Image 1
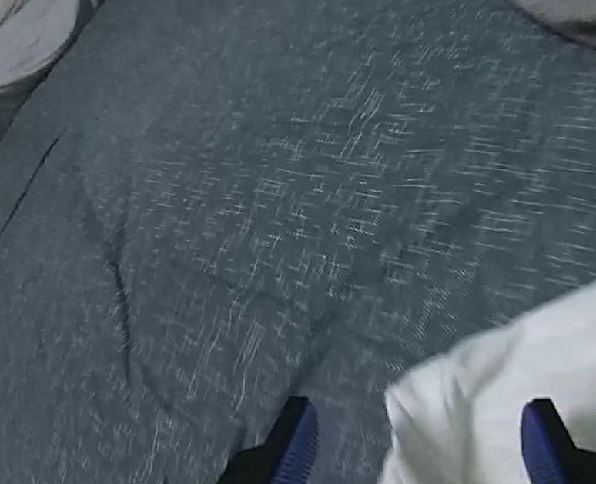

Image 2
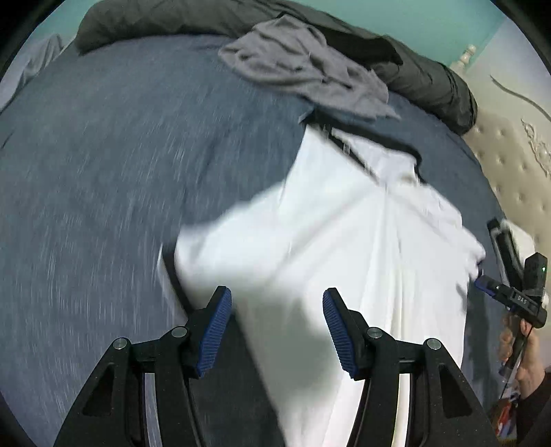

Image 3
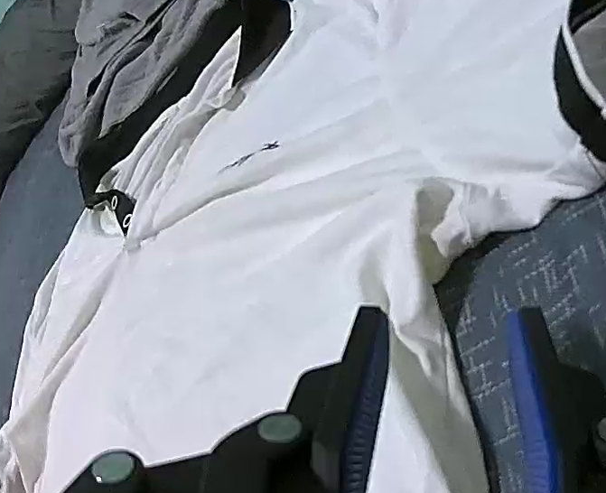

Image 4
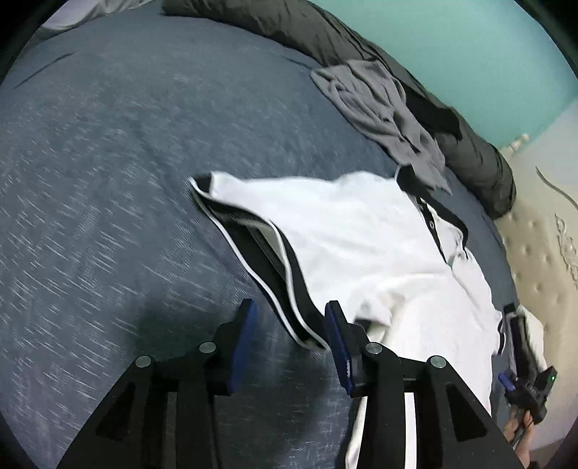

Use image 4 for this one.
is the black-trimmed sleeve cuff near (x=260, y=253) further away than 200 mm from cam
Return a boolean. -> False
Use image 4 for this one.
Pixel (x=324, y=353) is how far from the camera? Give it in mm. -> 150
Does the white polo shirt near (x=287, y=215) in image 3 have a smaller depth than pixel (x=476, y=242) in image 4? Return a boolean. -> True
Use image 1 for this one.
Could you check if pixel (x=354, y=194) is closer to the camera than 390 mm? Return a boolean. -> True
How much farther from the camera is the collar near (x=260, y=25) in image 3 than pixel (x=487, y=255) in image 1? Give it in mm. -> 198
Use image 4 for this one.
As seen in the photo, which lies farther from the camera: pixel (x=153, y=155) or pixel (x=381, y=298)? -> pixel (x=381, y=298)
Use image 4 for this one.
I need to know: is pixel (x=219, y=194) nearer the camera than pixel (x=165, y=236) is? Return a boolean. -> False
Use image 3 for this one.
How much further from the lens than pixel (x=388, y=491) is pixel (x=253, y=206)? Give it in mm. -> 134
